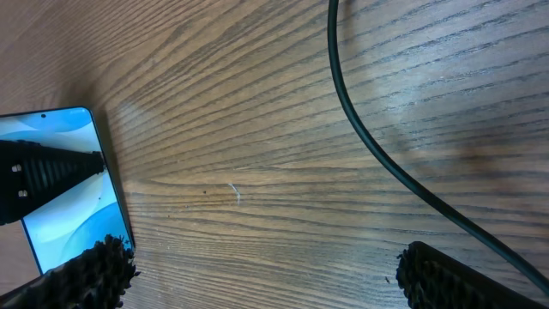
How far does the hand have to reach forward to get level with the phone?
A. 139 mm B. 67 mm C. 32 mm D. 15 mm
Answer: A.
How far sideways must you move the gripper to be aligned with the phone?
A. left by 180 mm B. right by 180 mm
Answer: A.
